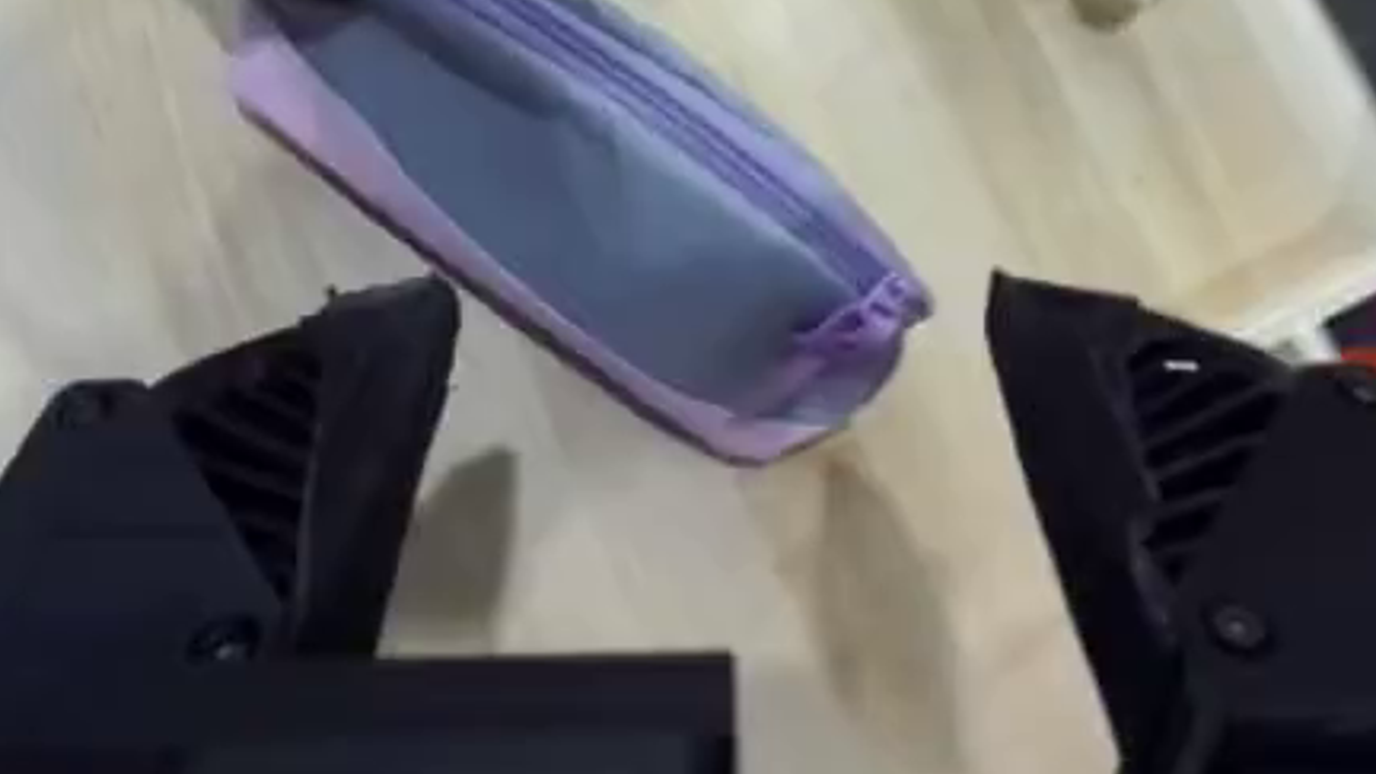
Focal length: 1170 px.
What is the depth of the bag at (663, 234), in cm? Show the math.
Physical size ≈ 18.2 cm
Edge pixels: (355, 7), (876, 391)
Size in the image = √((876 - 355)² + (391 - 7)²) = 647 px
Depth = focal length · physical size / size in the image = 1170 · 18.2 / 647 = 32.9 cm
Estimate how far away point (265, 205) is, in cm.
36.5
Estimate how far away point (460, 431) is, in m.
0.361
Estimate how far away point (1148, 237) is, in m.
0.436
